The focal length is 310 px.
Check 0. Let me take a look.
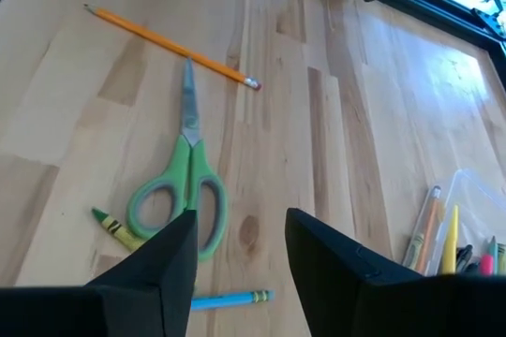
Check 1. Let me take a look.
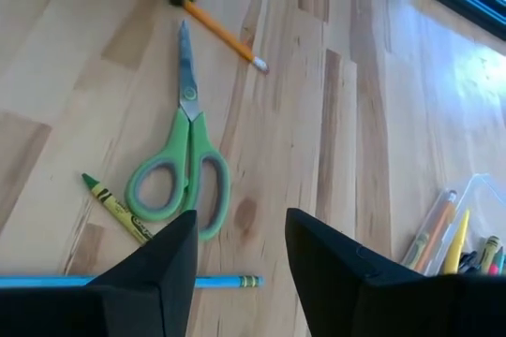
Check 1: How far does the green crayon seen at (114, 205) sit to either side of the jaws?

7.6 cm left

